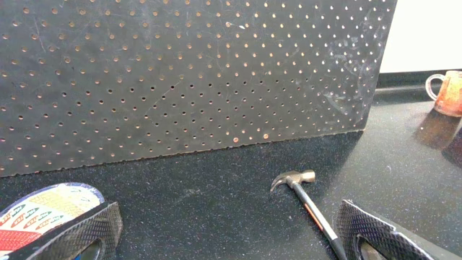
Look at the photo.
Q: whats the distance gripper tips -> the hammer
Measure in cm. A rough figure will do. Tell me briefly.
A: approx 23 centimetres
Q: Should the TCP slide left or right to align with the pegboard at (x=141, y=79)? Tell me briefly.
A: Left, I think.
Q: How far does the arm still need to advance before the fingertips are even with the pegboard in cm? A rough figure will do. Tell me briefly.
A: 22 centimetres ahead.
